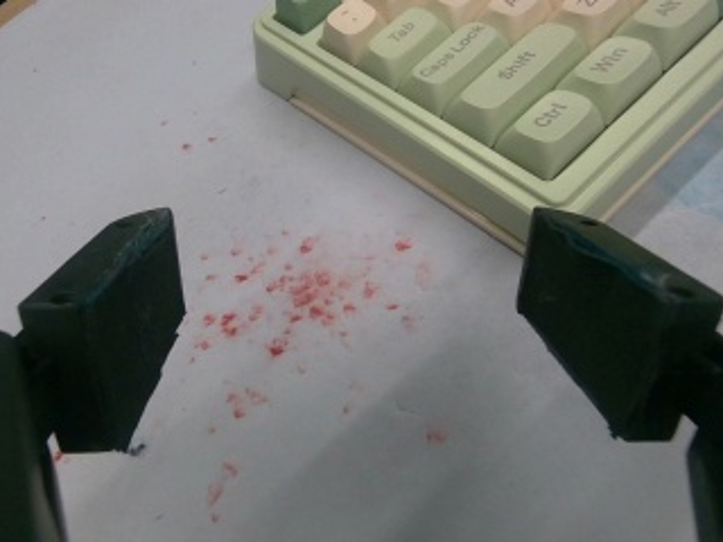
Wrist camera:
camera depth of the spot at pixel <536, 418>	12cm
the spot at pixel <387, 296> distance to camera	15cm
the spot at pixel <105, 500> depth value	14cm
